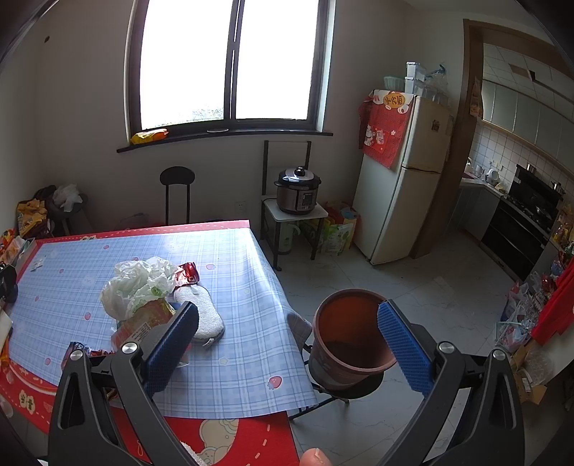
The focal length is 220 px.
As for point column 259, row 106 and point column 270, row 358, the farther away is point column 259, row 106.
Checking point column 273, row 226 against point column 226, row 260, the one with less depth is point column 226, row 260.
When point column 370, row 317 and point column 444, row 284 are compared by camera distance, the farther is point column 444, row 284.
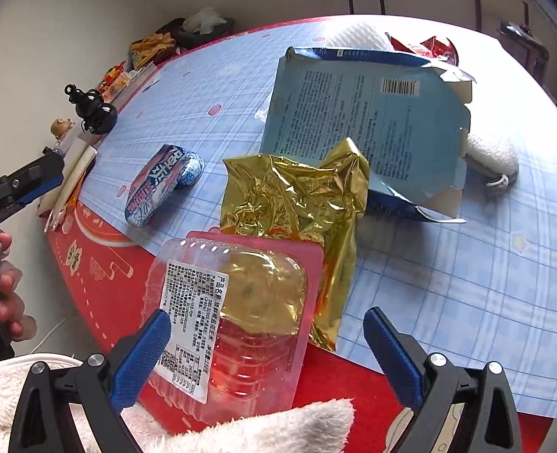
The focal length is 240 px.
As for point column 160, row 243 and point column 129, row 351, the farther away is point column 160, row 243.
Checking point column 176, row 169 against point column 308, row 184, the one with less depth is point column 308, row 184.
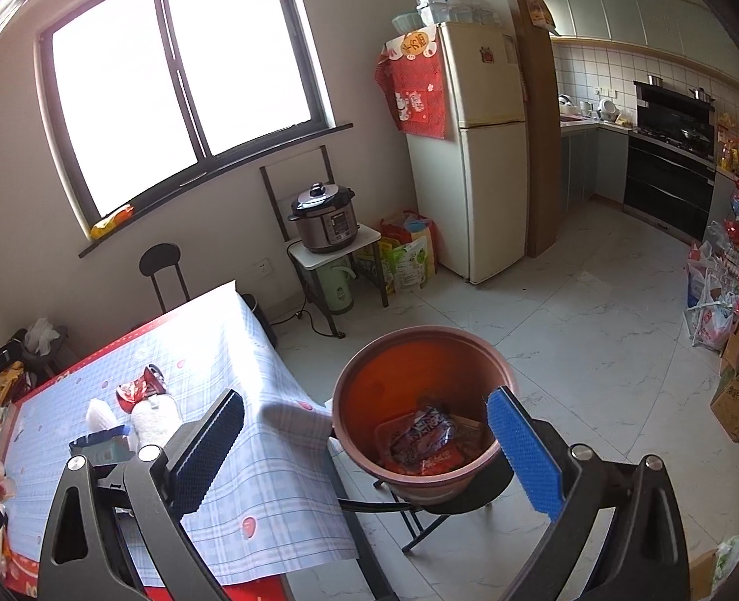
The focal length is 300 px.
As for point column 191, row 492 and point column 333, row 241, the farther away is point column 333, row 241.
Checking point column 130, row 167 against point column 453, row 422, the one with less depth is point column 453, row 422.
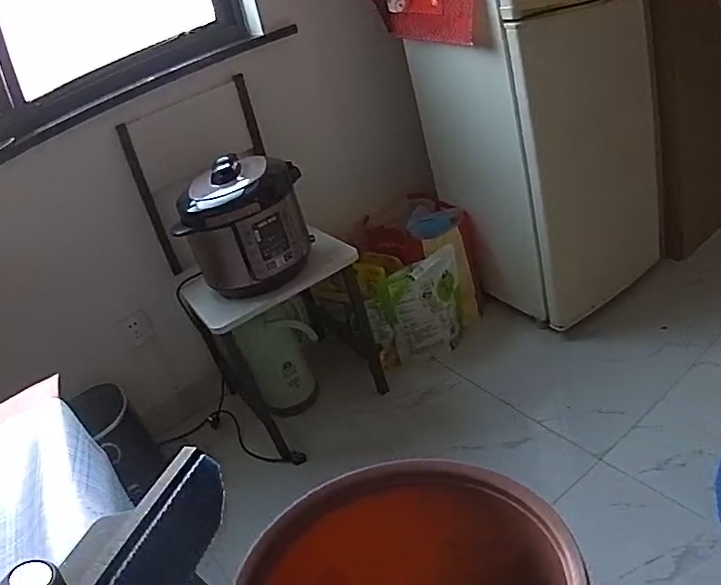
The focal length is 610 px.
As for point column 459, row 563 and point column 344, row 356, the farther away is point column 344, row 356.
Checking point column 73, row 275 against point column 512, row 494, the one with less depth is point column 512, row 494.
